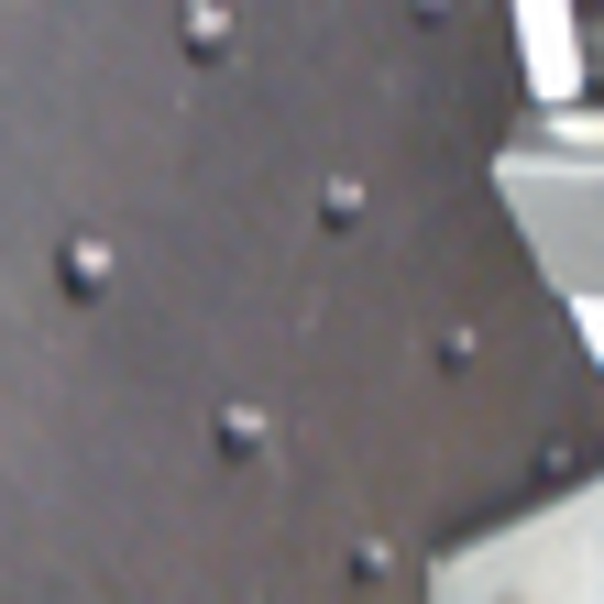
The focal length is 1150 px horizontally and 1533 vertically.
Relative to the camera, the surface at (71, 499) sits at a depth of 116 millimetres.
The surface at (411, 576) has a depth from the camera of 145 millimetres.
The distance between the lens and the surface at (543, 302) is 157 millimetres.
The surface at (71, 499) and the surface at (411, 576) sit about 49 millimetres from each other.
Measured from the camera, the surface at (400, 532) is 143 millimetres away.
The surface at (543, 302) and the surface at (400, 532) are 33 millimetres apart.
